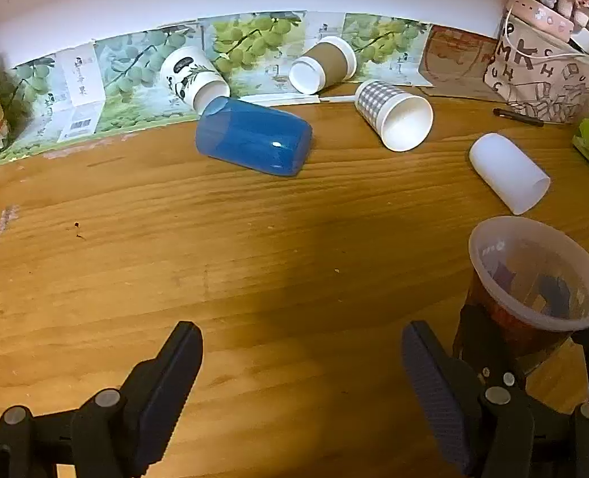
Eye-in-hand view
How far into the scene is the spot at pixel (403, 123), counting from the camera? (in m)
0.372 m or so.
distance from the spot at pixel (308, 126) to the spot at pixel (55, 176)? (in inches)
roughly 11.6 in
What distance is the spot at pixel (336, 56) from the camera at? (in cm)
Roughly 42.4 cm.
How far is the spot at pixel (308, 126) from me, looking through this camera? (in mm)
The depth is 324 mm.
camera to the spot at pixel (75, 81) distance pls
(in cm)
Estimated at 39.5 cm.
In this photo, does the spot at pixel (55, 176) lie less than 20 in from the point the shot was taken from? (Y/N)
Y
